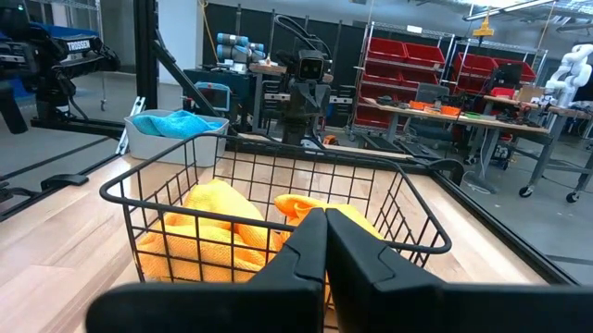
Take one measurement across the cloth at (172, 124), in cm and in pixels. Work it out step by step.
Real size ≈ 17.6 cm
Edge pixels: (133, 124), (220, 124)
Apparent size = 220 - 133 = 87 px
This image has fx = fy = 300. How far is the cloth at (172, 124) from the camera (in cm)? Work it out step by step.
Distance from the camera = focal length × real size / apparent size = 300 × 17.6 / 87 = 60.7 cm
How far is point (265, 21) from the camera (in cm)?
356.0
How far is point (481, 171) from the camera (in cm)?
341.5
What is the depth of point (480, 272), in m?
0.408
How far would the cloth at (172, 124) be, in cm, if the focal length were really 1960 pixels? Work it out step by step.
Distance from the camera = focal length × real size / apparent size = 1960 × 17.6 / 87 = 396.5 cm
